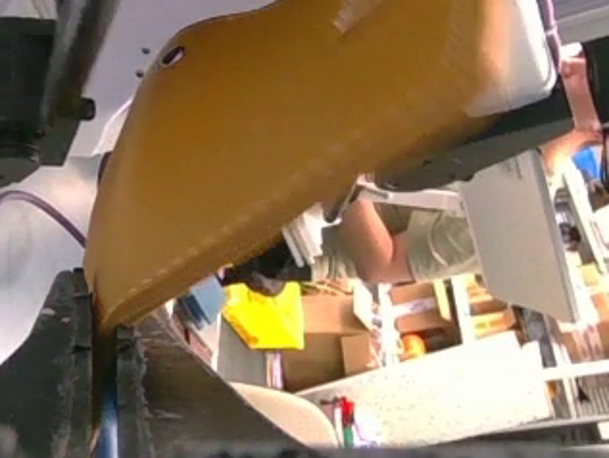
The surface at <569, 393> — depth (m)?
4.406

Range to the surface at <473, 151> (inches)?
20.8

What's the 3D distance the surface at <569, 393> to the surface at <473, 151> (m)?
4.124

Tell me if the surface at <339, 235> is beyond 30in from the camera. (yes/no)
Yes.

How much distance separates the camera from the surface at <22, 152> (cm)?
44.0

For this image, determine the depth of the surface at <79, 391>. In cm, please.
8.7

